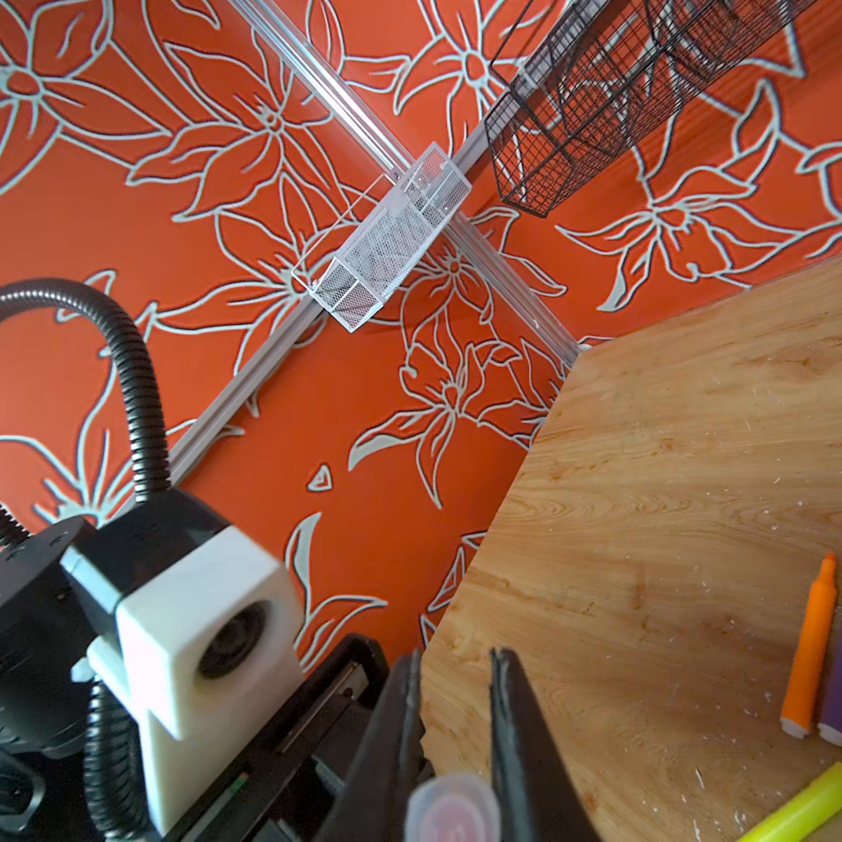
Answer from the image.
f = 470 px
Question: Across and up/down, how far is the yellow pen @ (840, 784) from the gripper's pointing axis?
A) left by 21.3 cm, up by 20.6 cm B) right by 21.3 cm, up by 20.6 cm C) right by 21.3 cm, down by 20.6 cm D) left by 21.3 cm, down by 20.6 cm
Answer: C)

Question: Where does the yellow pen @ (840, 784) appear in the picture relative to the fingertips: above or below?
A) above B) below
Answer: B)

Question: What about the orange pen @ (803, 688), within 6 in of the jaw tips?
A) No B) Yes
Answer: A)

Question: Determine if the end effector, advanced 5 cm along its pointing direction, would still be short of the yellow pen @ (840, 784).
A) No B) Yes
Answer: B)

